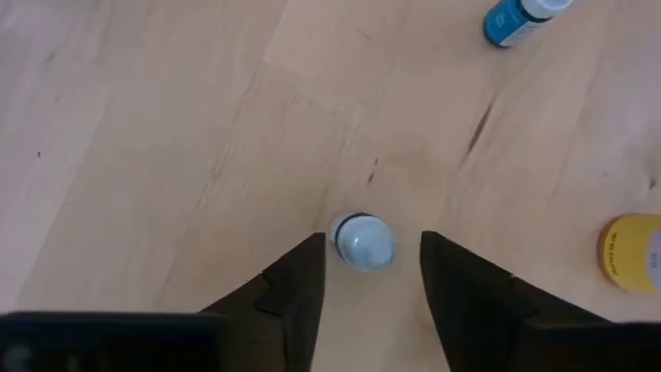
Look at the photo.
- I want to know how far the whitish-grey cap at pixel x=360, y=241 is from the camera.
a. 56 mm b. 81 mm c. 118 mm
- c
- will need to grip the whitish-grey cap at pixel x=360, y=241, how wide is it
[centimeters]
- 2.3 cm
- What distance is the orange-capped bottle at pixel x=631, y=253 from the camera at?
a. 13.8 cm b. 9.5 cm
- a
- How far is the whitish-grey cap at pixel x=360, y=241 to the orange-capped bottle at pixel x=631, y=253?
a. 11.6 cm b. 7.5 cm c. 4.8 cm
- a
